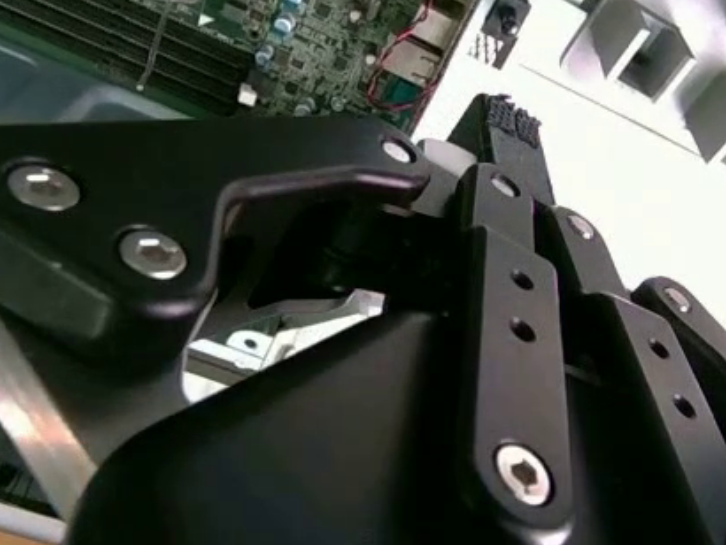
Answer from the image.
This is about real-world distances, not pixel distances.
Between point (417, 38) and point (337, 167), the distance is 8.7 inches.
The z-distance from the camera to point (592, 414) is 3.6 inches.
From the lens, point (417, 38) is about 12.1 inches away.
The 3D distance between point (622, 345) and point (209, 22) comes to 11.8 inches.
Point (463, 176) sits 5.1 inches from the camera.
From the viewpoint of this photo, point (337, 167) is 4.2 inches away.
